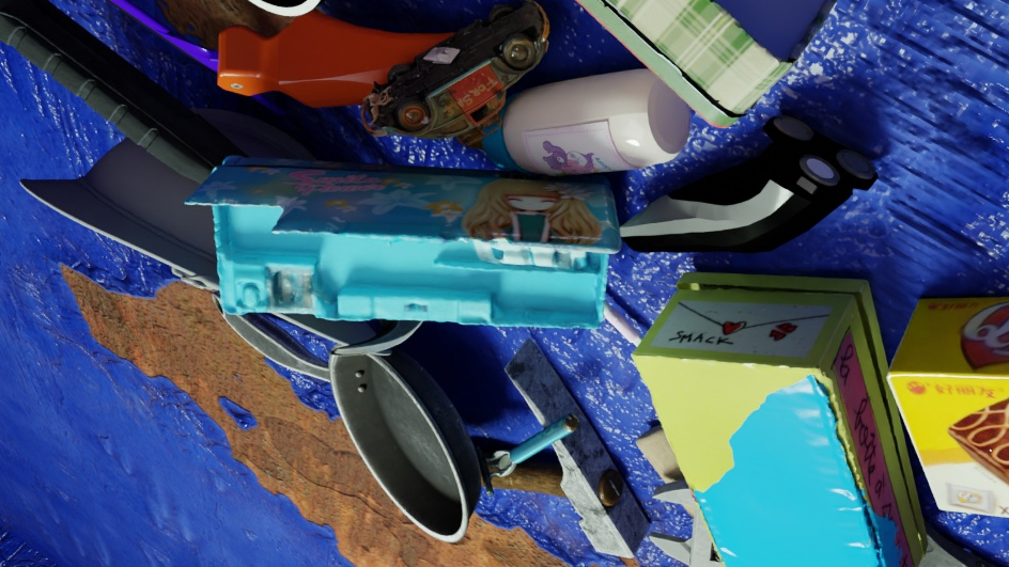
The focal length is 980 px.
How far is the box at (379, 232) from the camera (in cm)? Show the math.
Opposite edges: (188, 202), (618, 226)
Actual size ≈ 23.7 cm
Size in pixels = √((618 - 188)² + (226 - 202)²) = 431 px
Distance = focal length · actual size / size in pixels = 980 · 23.7 / 431 = 53.9 cm
